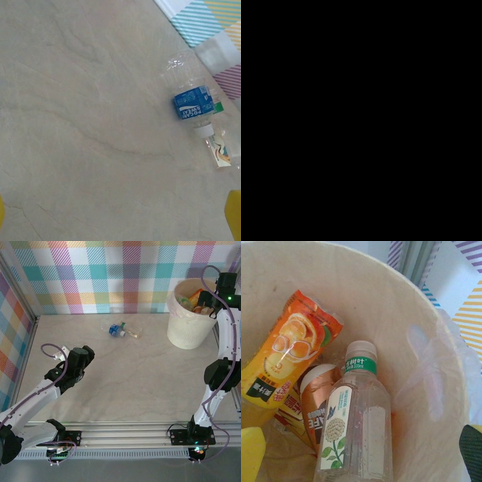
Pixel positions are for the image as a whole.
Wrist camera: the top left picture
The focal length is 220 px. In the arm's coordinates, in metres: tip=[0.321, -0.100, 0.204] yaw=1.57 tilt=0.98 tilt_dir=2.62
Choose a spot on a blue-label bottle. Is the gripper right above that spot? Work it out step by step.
Blue-label bottle: pixel (192, 102)
Spot straight below the gripper: (8, 201)
Gap right in the picture ≈ 0.260 m
Gap up in the picture ≈ 0.157 m
Picture right, in the arm's axes = (cos(yaw), sin(yaw)) = (cos(1.57), sin(1.57)) = (0.001, 1.000)
Picture up, in the arm's axes = (-sin(yaw), cos(yaw)) = (-1.000, 0.001)
Move = gap right × picture right + gap up × picture up = 0.260 × (0.001, 1.000) + 0.157 × (-1.000, 0.001) = (-0.157, 0.260) m
Target = tip + move = (0.321, -0.100) + (-0.157, 0.260) = (0.164, 0.160) m
Distance to move = √((-0.157)² + 0.260²) = 0.304 m
Lined up (within 0.02 m)? 0.304 ≥ 0.02, so no
